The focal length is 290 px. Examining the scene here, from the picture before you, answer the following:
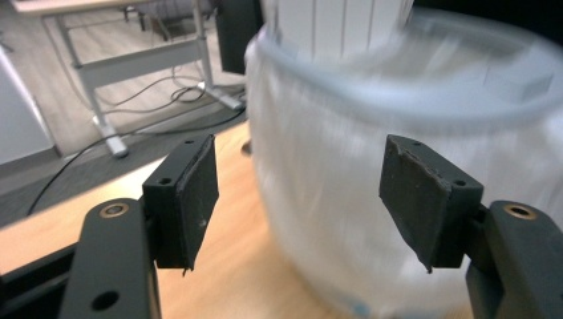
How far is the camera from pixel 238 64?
199.0cm

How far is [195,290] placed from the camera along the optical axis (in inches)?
12.64

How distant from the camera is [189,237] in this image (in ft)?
0.266

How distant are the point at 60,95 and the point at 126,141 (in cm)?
92.5

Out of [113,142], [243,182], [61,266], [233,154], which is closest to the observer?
[61,266]

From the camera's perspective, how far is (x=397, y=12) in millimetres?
278

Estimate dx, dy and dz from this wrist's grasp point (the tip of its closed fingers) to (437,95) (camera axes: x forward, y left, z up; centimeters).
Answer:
(3.5, -7.0, 3.5)

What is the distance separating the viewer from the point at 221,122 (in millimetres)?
1788

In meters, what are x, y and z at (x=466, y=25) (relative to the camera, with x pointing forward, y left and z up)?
(0.251, -0.163, 0.118)

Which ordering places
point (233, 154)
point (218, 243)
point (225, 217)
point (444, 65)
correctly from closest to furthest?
point (444, 65)
point (218, 243)
point (225, 217)
point (233, 154)

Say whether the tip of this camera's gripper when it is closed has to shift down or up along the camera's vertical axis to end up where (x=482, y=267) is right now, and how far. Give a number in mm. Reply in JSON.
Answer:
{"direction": "down", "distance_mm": 25}

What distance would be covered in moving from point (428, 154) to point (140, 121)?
1.949 meters

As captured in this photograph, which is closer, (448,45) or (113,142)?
(448,45)

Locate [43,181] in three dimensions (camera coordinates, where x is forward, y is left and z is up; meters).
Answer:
(1.366, 1.139, -0.104)

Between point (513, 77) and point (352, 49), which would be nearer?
point (513, 77)

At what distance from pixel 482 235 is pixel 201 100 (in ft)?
6.790

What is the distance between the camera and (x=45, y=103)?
197.4 centimetres

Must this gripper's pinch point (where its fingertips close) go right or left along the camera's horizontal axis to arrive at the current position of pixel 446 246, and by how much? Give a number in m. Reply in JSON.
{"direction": "right", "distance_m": 0.035}

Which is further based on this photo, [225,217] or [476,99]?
[225,217]

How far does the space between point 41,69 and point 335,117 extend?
317.1 centimetres

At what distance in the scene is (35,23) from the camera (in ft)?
11.857

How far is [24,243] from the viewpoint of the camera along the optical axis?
37.1cm

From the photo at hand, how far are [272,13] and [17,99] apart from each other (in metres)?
1.605

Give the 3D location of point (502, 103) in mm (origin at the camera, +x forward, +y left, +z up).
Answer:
(143, -111, 28)

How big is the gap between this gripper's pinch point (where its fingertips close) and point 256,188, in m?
0.344

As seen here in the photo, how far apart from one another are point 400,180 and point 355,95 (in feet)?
0.229

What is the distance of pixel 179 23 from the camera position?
9.960 feet
